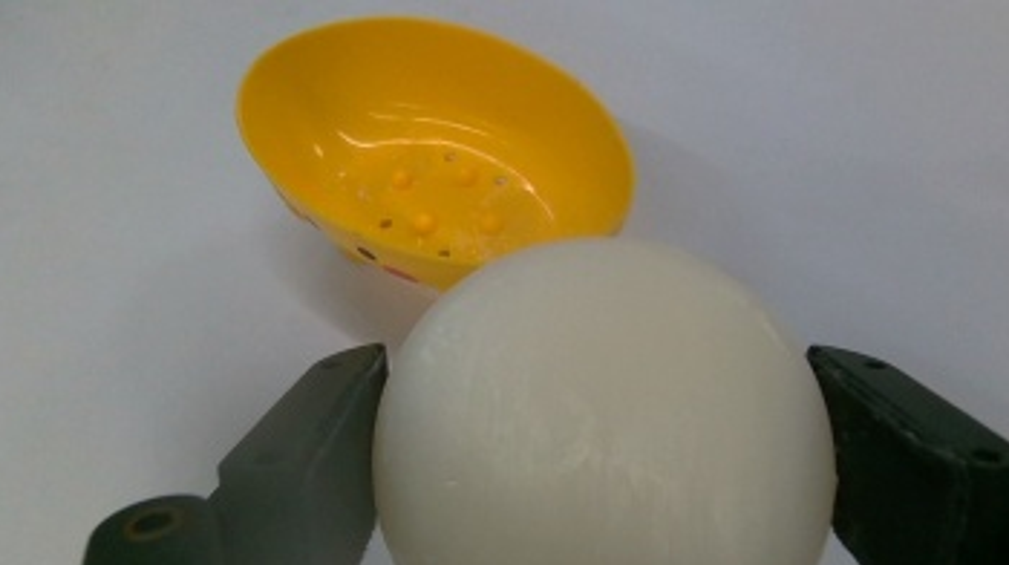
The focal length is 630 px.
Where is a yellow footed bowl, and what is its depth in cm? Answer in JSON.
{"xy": [433, 145], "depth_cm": 20.5}
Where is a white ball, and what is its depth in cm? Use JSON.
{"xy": [606, 456], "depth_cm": 6.8}
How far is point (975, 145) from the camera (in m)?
0.211
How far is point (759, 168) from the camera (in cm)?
21.8
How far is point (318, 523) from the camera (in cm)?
6.8
